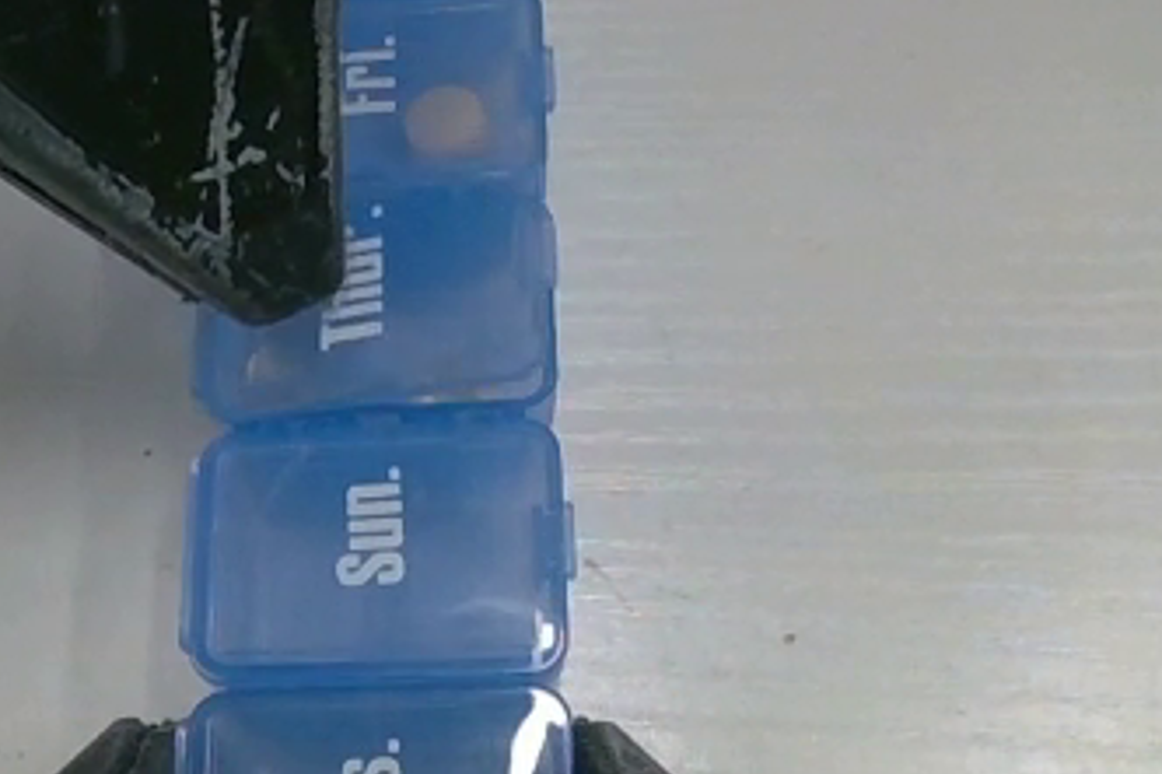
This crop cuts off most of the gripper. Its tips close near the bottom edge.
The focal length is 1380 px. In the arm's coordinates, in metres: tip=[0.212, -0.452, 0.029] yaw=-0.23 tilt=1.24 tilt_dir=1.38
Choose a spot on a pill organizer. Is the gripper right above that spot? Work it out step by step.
Pill organizer: at (372, 544)
Where the gripper would land: (380, 758)
Error right in the picture ≈ 0.001 m
Error up in the picture ≈ 0.018 m
Picture right, in the arm's axes = (cos(yaw), sin(yaw)) = (cos(-0.23), sin(-0.23)) = (0.974, -0.228)
Picture up, in the arm's axes = (-sin(yaw), cos(yaw)) = (0.228, 0.974)
Move = error right × picture right + error up × picture up = 0.001 × (0.974, -0.228) + 0.018 × (0.228, 0.974) = (0.005, 0.017) m
New position = tip + move = (0.212, -0.452) + (0.005, 0.017) = (0.217, -0.435) m
Distance to move = √(0.005² + 0.017²) = 0.018 m
Lined up (within 0.02 m)? 0.018 < 0.02, so yes
